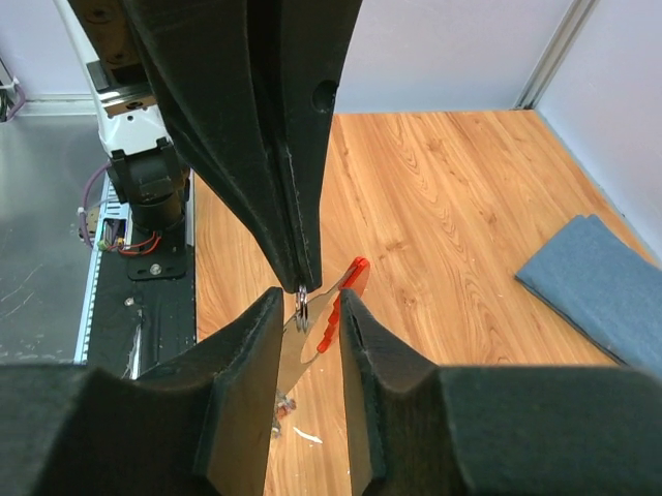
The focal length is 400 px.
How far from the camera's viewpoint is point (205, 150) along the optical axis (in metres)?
0.137

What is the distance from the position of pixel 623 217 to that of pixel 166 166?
741mm

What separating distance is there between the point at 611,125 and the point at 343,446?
0.724 metres

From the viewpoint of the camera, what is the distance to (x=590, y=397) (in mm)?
32

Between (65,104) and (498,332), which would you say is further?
(65,104)

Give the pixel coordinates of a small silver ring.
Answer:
(302, 306)

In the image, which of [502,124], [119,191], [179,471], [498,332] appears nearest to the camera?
[179,471]

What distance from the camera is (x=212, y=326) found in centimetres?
48.7

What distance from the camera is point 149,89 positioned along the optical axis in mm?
144

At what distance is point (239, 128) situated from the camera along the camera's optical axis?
10.3 cm

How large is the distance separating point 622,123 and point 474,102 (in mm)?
290

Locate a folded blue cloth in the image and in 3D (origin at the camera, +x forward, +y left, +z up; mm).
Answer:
(600, 280), at (582, -398, -52)

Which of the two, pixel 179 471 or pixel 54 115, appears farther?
pixel 54 115

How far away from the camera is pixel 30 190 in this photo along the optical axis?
57.7 centimetres

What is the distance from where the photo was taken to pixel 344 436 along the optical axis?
42.9 centimetres

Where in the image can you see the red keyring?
[331,321]

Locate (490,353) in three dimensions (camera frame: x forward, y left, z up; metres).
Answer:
(0.509, -0.207, -0.138)

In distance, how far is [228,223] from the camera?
58.4 centimetres

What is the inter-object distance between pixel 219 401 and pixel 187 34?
2.68 inches

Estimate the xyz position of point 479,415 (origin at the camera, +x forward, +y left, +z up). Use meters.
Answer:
(0.031, -0.012, -0.013)
